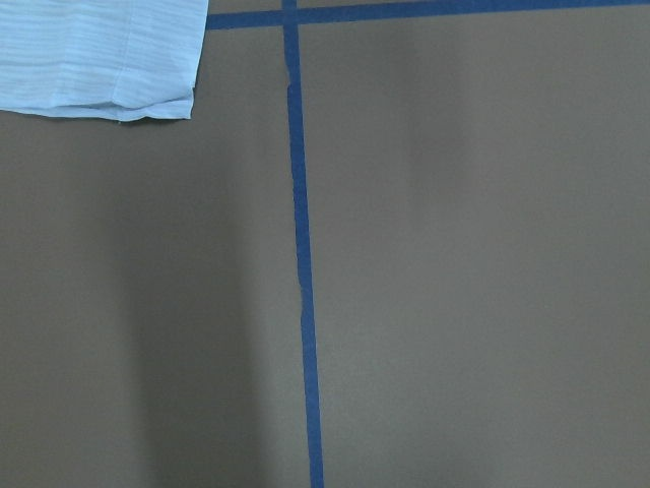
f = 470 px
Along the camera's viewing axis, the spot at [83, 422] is 34.1 cm out.
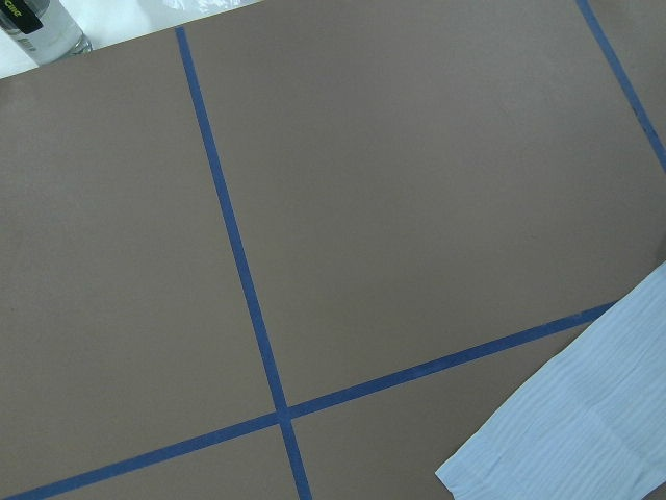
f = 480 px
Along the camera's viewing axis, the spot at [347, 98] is 47.3 cm out.
